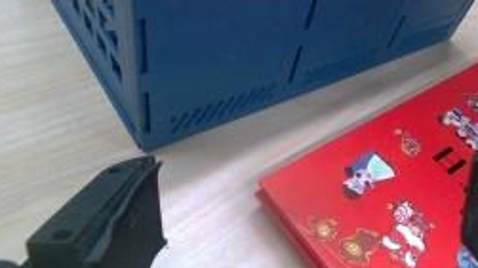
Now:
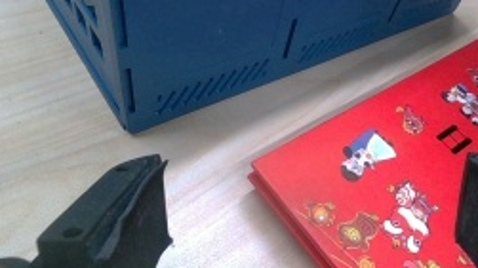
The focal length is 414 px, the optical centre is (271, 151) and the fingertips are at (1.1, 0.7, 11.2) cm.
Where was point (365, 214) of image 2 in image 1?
[365, 230]
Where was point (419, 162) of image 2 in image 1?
[416, 182]
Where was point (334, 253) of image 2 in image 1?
[336, 267]
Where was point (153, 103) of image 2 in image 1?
[167, 124]
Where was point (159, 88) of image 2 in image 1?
[173, 110]
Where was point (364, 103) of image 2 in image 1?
[365, 125]
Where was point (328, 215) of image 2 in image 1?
[330, 231]
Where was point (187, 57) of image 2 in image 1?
[200, 82]
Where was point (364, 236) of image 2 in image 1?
[364, 251]
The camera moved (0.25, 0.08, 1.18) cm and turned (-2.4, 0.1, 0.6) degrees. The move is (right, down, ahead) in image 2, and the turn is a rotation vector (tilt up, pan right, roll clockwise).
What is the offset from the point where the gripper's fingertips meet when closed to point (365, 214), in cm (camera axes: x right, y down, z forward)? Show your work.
In image 1: (365, 230)
Lens distortion: small
Without the rotation = (365, 230) rotated by (2.4, -0.1, -0.6) degrees = (364, 211)
Disparity in y = 211 − 214 = -3 px, too small to triangulate
Depth by eye ≈ 16.2 cm
Right of the camera = (x − centre x) × depth / focal length = (365 − 271) × 16.2 / 414 = 3.7 cm
Down from the camera = (y − centre y) × depth / focal length = (214 − 151) × 16.2 / 414 = 2.5 cm
Offset = (right, down, depth) − fingertips = (3.7, 2.5, 16.2) − (1.1, 0.7, 11.2) = (2.6, 1.8, 5.0) cm
Is that point where the fingertips would close? no
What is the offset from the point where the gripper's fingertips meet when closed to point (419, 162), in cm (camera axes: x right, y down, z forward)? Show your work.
In image 1: (416, 182)
Lens distortion: small
Without the rotation = (416, 182) rotated by (2.4, -0.1, -0.6) degrees = (415, 163)
Disparity in x = 415 − 419 = -4 px, too small to triangulate
Depth by eye ≈ 18.1 cm
Right of the camera = (x − centre x) × depth / focal length = (419 − 271) × 18.1 / 414 = 6.5 cm
Down from the camera = (y − centre y) × depth / focal length = (162 − 151) × 18.1 / 414 = 0.5 cm
Offset = (right, down, depth) − fingertips = (6.5, 0.5, 18.1) − (1.1, 0.7, 11.2) = (5.4, -0.2, 6.9) cm
Is that point where the fingertips would close? no
